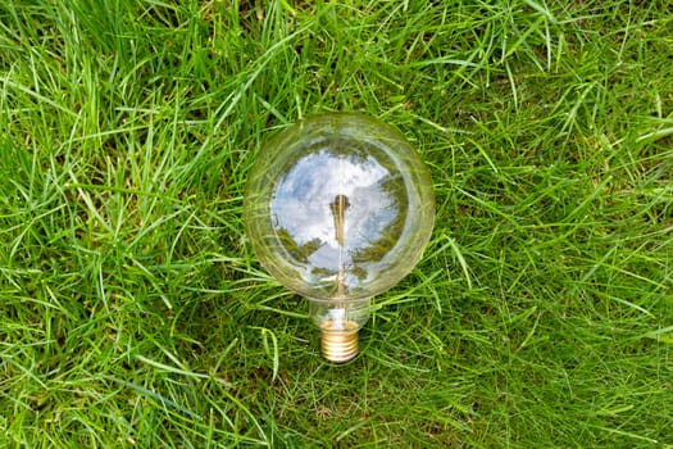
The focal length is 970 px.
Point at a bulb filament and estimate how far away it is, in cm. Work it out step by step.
Pixel: (340, 237)
Edges: (339, 195), (341, 296)
Span in pixels = √((341 − 339)² + (296 − 195)²) = 101 px
Real span ≈ 6.6 cm
Distance from the camera = focal length × real span ÷ span in pixels = 970 × 6.6 ÷ 101 = 63.4 cm
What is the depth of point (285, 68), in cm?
78.0
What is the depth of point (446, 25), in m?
0.78
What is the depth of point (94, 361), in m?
0.78
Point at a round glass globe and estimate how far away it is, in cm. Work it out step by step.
Pixel: (339, 207)
Edges: (244, 212), (433, 203)
Span in pixels = √((433 − 244)² + (212 − 203)²) = 189 px
Real span ≈ 12.6 cm
Distance from the camera = focal length × real span ÷ span in pixels = 970 × 12.6 ÷ 189 = 64.7 cm
